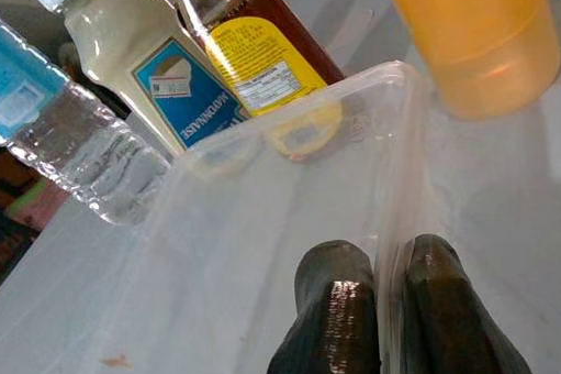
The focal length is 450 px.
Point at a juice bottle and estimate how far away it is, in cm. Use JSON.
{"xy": [482, 29], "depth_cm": 15.4}
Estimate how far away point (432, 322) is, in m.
0.07
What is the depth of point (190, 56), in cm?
23.7
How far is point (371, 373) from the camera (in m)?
0.06
